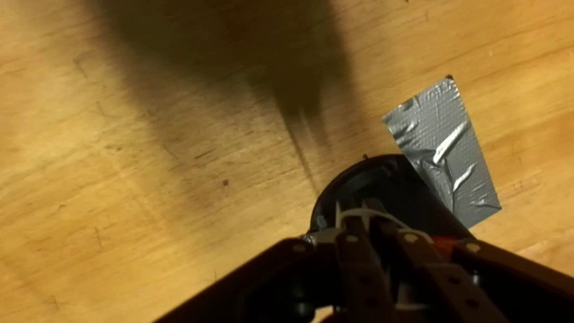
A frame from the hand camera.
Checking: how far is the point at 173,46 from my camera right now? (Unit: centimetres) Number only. 20.3
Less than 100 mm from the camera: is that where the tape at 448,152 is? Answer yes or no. No.
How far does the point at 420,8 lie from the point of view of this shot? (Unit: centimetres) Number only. 21.2
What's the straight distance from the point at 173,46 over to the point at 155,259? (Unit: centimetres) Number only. 14.8
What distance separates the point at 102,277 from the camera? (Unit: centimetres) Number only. 26.4
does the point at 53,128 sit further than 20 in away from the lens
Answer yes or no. No.
